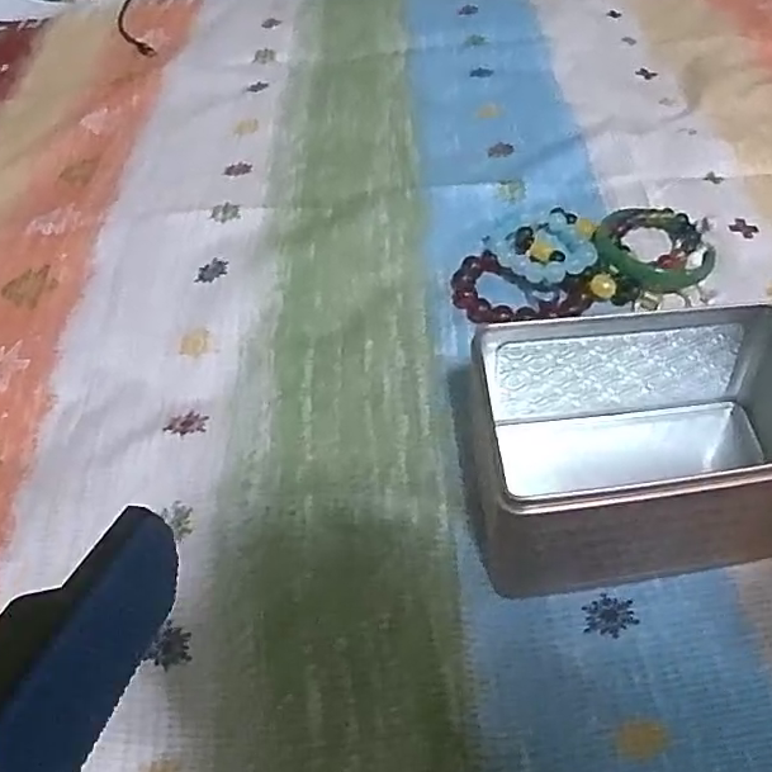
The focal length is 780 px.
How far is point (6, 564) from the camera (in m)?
0.29
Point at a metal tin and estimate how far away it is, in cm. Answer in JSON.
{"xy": [643, 445], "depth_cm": 35.3}
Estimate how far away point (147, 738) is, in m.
0.24
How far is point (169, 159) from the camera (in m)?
0.53
